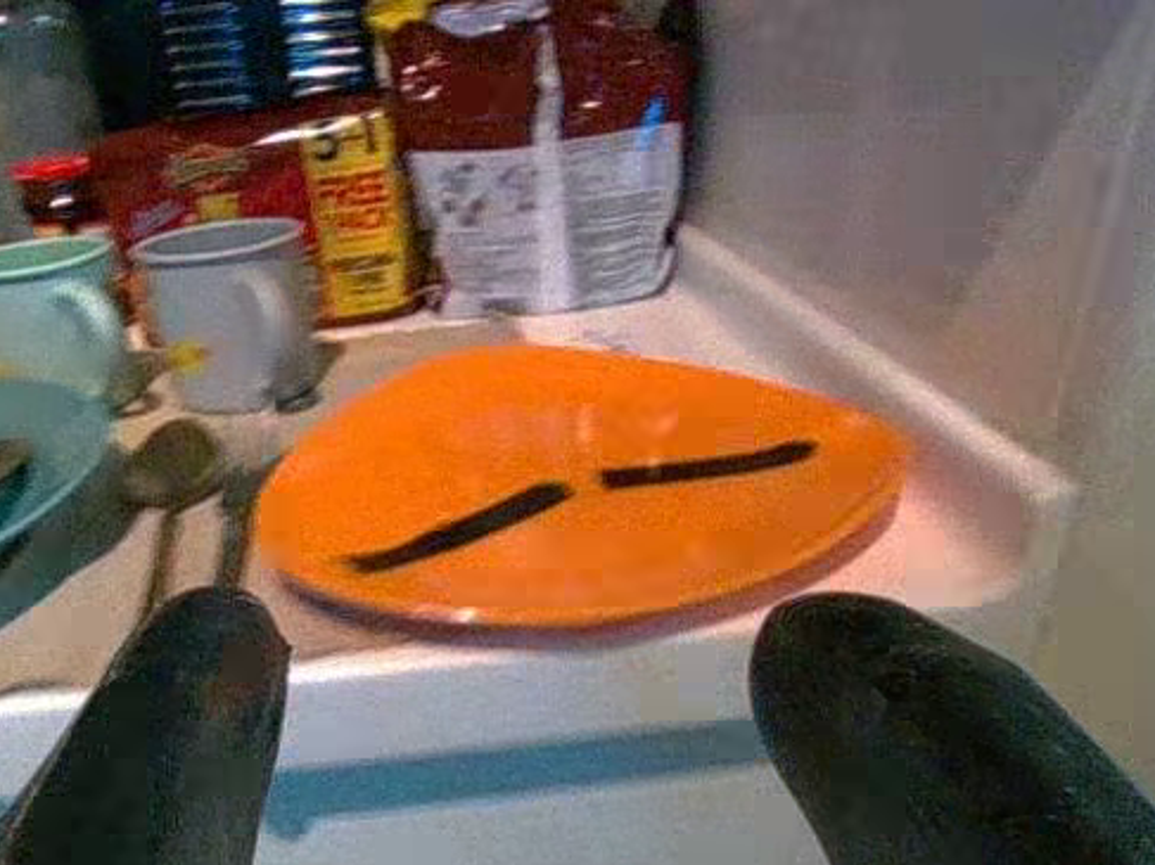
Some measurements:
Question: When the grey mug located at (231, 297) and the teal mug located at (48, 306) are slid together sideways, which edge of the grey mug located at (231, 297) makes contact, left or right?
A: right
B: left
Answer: B

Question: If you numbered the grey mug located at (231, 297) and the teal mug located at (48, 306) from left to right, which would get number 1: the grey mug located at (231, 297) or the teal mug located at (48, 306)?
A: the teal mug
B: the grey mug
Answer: A

